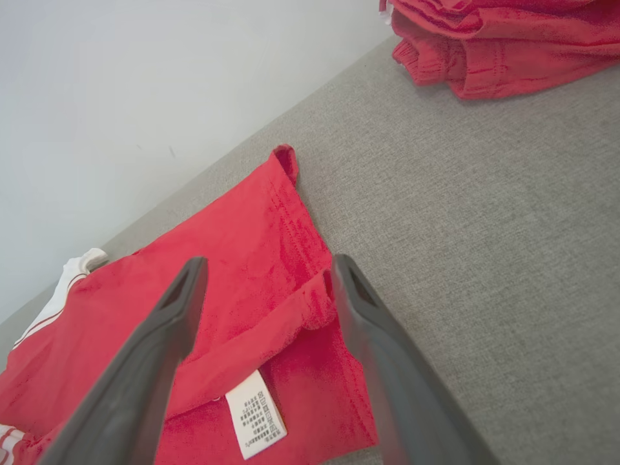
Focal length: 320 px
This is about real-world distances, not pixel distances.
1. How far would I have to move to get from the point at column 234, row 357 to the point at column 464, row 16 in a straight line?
approx. 23.9 centimeters
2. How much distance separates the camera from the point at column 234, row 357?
approx. 16.7 centimeters
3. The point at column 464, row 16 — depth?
approx. 20.0 centimeters
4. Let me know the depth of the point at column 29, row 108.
approx. 42.5 centimeters
